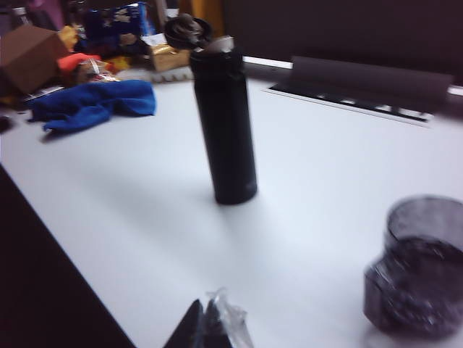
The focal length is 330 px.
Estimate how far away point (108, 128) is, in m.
0.733
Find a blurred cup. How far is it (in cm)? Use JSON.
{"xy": [416, 268], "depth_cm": 23.4}
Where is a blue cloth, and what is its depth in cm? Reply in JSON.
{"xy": [95, 102], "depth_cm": 82.1}
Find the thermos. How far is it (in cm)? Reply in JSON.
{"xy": [225, 119], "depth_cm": 38.2}
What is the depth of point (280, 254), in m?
0.371
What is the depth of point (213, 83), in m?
0.357
